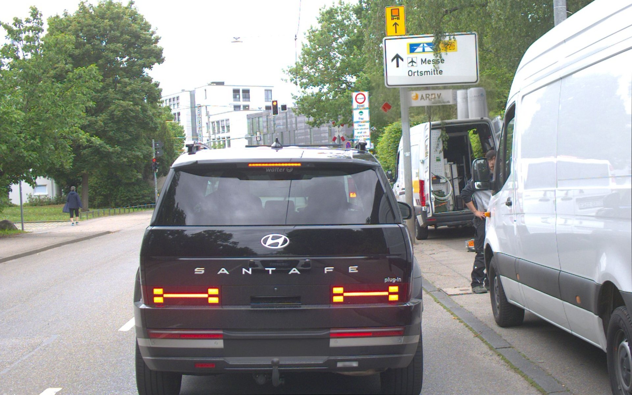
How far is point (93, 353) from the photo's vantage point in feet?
32.9

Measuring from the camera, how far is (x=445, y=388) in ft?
26.6

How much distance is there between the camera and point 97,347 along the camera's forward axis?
1011cm

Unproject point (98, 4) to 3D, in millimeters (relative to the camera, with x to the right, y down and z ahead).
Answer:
(-11651, -10169, 61147)

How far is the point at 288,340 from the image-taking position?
6692 millimetres

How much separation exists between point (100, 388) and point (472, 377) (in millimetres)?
2799

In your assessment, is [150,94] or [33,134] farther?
[150,94]

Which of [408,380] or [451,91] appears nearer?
[408,380]

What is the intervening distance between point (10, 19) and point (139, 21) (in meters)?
24.5

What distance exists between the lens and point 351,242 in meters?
6.60

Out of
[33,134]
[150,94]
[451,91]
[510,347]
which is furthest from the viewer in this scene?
[150,94]

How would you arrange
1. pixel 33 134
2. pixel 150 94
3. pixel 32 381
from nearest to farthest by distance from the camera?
pixel 32 381
pixel 33 134
pixel 150 94

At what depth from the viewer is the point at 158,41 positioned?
60.6m

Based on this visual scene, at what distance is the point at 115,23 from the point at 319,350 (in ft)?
179

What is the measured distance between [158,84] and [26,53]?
24219 mm

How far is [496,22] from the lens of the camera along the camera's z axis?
947 inches

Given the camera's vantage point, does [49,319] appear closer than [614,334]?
No

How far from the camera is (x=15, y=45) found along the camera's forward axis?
33684 mm

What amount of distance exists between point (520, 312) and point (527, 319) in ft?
0.28

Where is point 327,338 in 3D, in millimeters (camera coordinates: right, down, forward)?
(79, 857, 6703)

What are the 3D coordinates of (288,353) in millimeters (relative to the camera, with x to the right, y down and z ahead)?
(-153, 940, 6691)

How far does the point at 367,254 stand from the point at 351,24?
58.3 meters

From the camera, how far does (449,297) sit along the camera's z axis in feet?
46.3
